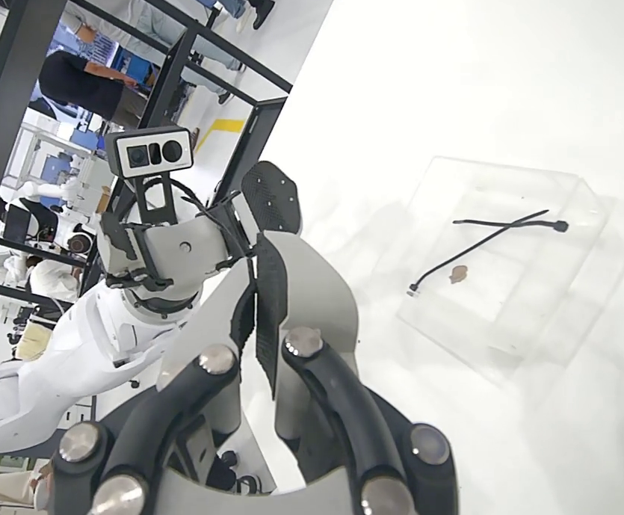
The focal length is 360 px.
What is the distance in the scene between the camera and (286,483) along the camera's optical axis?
0.32 m

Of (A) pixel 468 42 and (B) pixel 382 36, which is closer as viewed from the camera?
(A) pixel 468 42

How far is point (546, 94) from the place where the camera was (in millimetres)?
236

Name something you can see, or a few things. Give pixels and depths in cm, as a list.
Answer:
- tray (535, 294): 21.4 cm

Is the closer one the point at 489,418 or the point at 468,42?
the point at 489,418

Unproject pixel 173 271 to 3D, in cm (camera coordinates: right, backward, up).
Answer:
(-9.6, -24.5, -0.9)

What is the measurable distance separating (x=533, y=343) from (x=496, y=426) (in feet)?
0.17

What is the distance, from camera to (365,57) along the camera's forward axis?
40.9cm

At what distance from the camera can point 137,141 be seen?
26.7cm

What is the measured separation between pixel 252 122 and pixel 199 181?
1116 millimetres

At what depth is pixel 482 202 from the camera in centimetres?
25.4

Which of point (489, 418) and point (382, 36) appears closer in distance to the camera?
point (489, 418)

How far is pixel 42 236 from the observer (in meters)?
1.80

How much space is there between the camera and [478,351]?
0.23 meters

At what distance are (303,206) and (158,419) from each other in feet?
1.21

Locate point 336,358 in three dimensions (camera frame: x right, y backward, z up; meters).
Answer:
(0.005, -0.080, -0.021)

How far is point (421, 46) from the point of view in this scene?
0.34 metres

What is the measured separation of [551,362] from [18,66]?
975 mm
